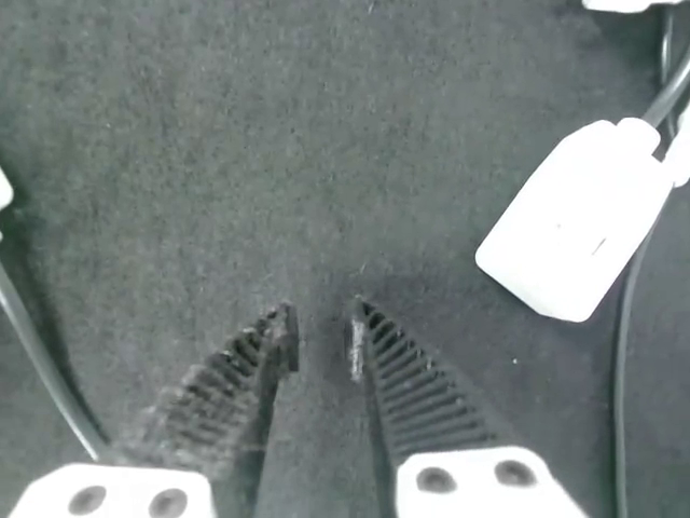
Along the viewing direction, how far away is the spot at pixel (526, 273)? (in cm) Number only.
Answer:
13
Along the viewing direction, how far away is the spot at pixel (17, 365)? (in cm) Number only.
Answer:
14
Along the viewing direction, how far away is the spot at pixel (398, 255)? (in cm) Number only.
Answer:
14
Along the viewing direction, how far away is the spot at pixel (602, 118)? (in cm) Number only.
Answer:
15
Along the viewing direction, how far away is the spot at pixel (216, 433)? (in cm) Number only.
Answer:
8
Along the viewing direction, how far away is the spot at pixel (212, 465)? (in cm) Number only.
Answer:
8
